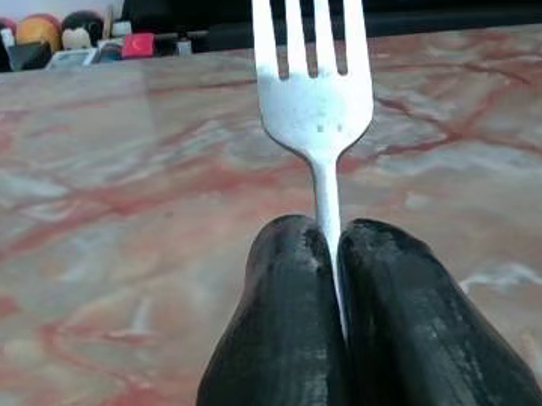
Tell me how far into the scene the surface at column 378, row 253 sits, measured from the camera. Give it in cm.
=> About 8.1cm
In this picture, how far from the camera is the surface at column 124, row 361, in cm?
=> About 30.3cm
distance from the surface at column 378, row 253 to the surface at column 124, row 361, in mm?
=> About 250mm
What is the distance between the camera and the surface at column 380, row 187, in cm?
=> About 43.7cm
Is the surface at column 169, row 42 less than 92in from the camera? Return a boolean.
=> True
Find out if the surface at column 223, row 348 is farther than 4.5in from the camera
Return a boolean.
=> False
